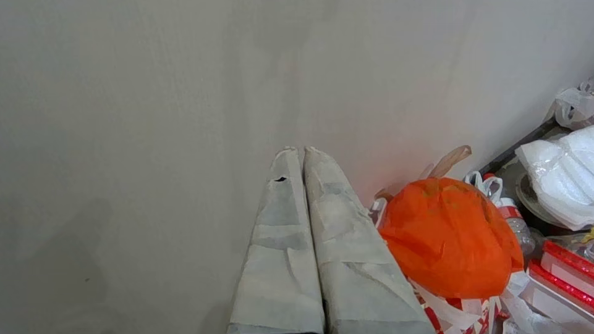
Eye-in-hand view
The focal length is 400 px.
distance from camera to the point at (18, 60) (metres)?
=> 0.230 metres
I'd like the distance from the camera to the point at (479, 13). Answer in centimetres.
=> 55.9 centimetres
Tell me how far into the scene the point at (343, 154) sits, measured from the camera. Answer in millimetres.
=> 544 millimetres
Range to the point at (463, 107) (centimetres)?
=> 71.5 centimetres
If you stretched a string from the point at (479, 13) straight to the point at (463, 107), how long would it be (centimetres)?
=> 19.0 centimetres
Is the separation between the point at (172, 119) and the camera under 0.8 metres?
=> yes
